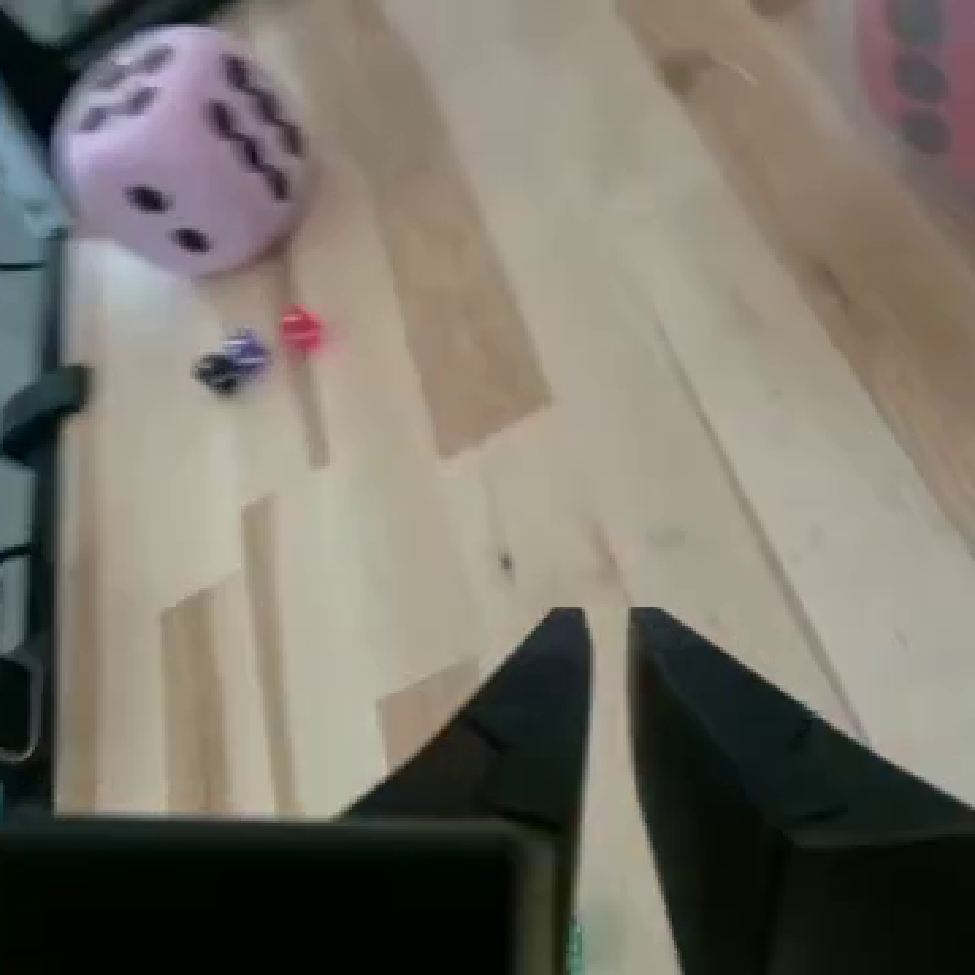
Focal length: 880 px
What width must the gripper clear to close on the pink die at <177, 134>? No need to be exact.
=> 10 centimeters
